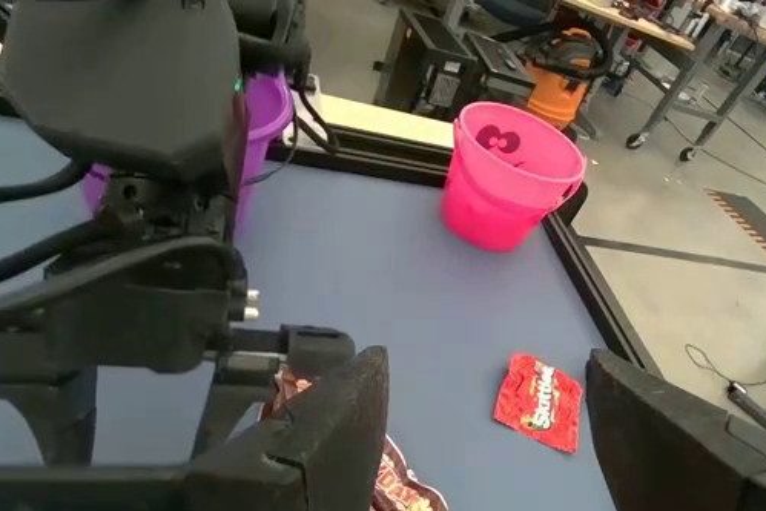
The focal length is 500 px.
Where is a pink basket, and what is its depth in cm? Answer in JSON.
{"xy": [510, 174], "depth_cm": 48.1}
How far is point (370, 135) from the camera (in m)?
0.61
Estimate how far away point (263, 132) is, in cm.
35.1
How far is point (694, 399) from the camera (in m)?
0.08
